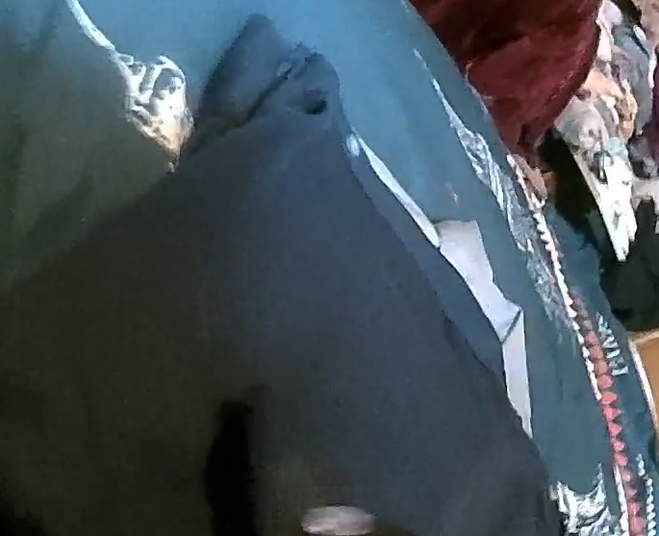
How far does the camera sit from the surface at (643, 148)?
Roughly 173.6 centimeters from the viewpoint.
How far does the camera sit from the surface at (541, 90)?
Roughly 146.3 centimeters from the viewpoint.
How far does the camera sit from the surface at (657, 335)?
Roughly 161.7 centimeters from the viewpoint.
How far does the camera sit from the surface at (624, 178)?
Roughly 163.9 centimeters from the viewpoint.
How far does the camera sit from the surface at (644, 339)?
Roughly 163.1 centimeters from the viewpoint.
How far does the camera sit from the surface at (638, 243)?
Roughly 155.8 centimeters from the viewpoint.
